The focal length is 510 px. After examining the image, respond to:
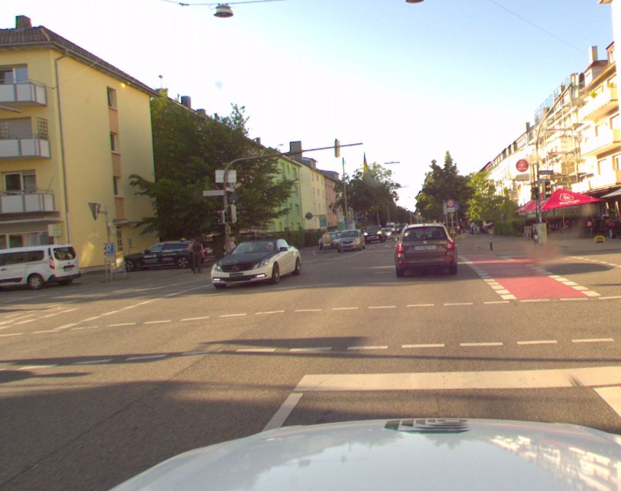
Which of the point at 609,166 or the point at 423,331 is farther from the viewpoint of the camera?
the point at 609,166

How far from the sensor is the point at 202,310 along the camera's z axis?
11.0m

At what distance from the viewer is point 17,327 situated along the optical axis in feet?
39.5

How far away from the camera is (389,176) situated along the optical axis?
70.0 metres

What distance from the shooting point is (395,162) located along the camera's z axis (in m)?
51.0

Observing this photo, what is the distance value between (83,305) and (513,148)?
70766 millimetres

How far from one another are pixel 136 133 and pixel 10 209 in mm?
10326

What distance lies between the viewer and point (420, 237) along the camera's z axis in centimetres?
1284

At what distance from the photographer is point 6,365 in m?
7.69

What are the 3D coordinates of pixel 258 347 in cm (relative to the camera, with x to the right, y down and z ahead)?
(-57, 125, 668)

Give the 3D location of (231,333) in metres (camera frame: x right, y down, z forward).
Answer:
(-1.05, 1.25, 7.82)

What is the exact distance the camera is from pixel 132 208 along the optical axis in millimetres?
36163

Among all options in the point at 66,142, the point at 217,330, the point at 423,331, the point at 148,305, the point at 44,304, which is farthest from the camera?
the point at 66,142

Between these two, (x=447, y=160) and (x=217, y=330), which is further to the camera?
(x=447, y=160)

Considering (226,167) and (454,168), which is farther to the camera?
(454,168)

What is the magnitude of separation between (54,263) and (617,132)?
32.0 metres

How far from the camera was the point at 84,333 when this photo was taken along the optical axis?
9973 millimetres

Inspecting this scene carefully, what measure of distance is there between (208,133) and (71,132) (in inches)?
278

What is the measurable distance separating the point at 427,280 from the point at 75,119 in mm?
25709

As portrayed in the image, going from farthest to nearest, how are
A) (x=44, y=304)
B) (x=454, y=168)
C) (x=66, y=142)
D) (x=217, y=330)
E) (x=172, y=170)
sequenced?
(x=454, y=168) > (x=172, y=170) > (x=66, y=142) > (x=44, y=304) > (x=217, y=330)

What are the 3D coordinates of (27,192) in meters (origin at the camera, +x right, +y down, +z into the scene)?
(-14.03, -2.79, 29.86)

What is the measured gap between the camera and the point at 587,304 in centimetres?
773

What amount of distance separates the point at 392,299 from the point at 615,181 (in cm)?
2793
